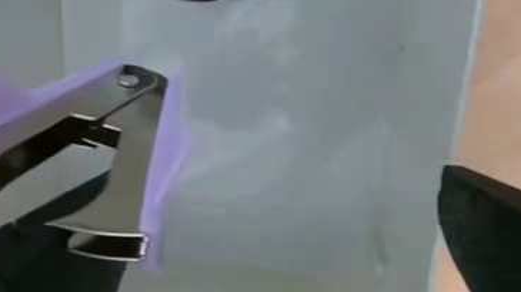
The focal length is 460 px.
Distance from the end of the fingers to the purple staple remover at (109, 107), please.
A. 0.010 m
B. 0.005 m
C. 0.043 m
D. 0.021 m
C. 0.043 m
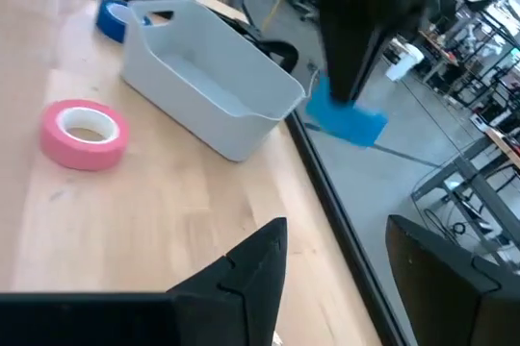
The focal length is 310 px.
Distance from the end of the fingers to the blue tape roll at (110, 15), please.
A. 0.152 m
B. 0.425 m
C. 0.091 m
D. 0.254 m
B. 0.425 m
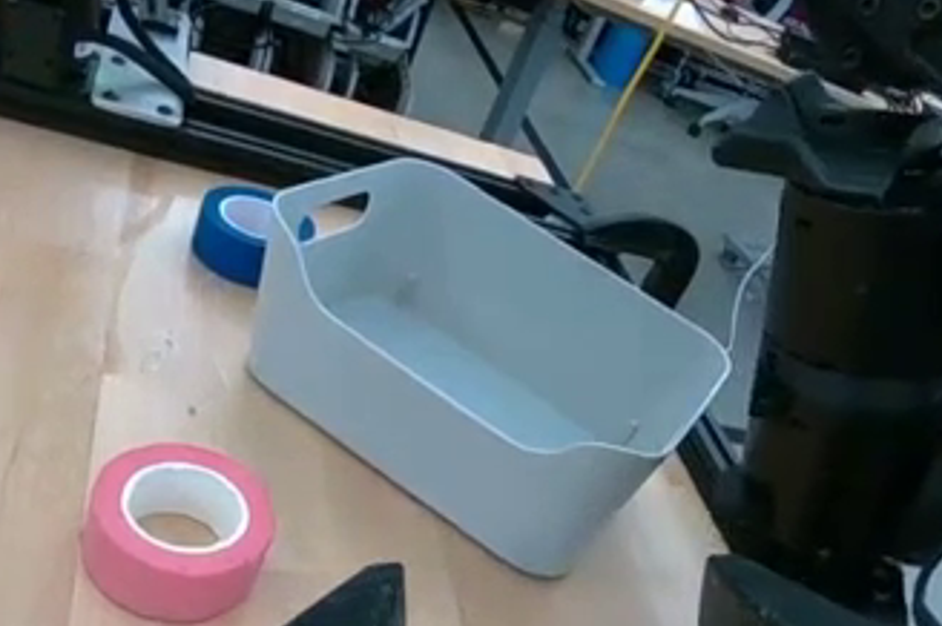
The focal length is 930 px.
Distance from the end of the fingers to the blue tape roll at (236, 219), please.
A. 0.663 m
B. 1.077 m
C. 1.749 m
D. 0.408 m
D. 0.408 m
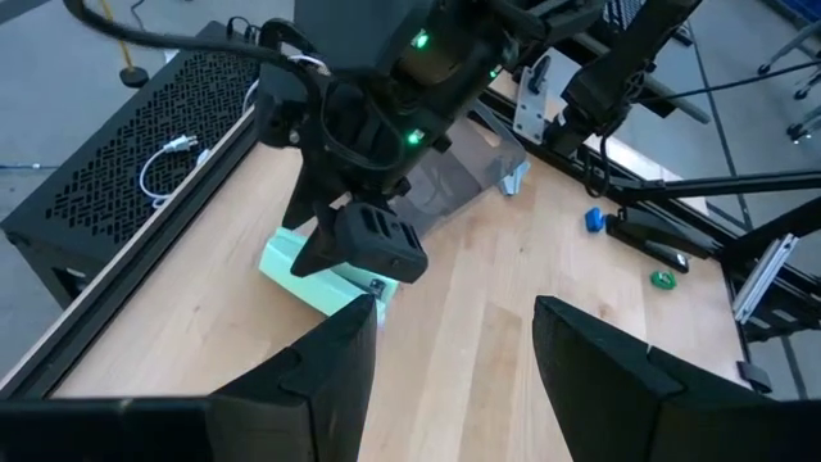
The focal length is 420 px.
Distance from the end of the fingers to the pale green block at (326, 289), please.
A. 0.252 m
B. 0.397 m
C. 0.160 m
A. 0.252 m
